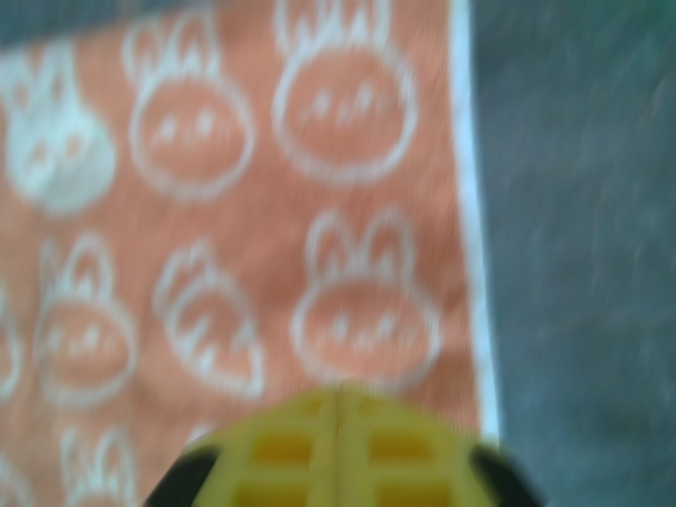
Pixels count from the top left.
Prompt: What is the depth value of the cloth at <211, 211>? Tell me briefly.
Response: Maybe 15.9 cm.

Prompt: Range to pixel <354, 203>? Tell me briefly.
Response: 14.7 cm, roughly.

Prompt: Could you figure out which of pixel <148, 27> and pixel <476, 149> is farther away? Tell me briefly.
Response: I'd go with pixel <148, 27>.

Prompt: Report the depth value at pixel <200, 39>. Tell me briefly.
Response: 15.4 cm.

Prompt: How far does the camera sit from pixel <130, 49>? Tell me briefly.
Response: 15.7 cm.

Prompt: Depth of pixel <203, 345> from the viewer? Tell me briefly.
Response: Somewhere near 15.6 cm.

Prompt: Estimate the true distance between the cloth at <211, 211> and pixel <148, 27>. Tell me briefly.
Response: Somewhere around 7.5 cm.

